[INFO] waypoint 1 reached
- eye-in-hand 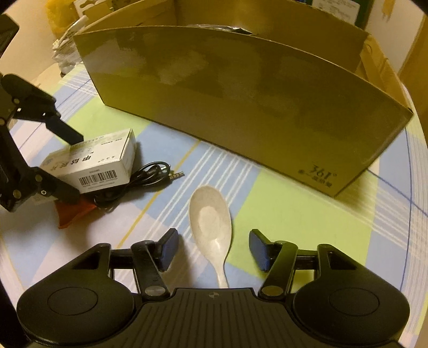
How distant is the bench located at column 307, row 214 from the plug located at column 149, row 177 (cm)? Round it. 16
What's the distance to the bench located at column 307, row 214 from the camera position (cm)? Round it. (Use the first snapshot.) 18
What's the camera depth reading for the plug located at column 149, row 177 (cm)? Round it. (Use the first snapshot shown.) 19
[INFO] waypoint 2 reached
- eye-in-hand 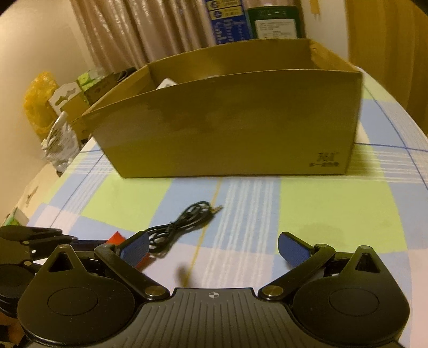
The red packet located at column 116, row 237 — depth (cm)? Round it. 19
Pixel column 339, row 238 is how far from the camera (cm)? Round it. 16
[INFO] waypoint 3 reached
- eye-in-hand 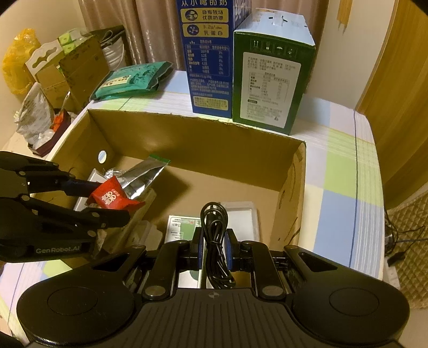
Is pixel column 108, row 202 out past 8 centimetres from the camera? yes
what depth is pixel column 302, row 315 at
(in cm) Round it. 4
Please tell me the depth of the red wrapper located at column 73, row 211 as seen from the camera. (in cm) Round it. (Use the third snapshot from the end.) 16
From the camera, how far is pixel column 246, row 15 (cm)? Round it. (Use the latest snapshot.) 28
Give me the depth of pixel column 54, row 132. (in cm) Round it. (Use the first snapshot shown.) 17
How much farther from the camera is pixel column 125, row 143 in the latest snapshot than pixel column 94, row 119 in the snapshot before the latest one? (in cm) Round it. 11
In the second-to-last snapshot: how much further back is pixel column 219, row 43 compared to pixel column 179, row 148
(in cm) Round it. 18
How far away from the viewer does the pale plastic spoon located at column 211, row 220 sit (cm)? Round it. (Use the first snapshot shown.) 16
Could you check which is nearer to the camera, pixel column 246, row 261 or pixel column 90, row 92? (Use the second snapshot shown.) pixel column 246, row 261
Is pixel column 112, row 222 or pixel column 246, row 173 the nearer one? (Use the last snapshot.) pixel column 112, row 222
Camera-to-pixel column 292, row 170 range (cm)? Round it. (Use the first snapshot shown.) 19
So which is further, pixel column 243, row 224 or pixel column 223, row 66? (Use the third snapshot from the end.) pixel column 243, row 224
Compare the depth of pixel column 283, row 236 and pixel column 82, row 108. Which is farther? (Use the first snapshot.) pixel column 82, row 108
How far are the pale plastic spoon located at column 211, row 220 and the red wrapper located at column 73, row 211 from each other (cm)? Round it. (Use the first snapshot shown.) 14
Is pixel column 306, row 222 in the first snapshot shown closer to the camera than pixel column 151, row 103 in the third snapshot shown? yes
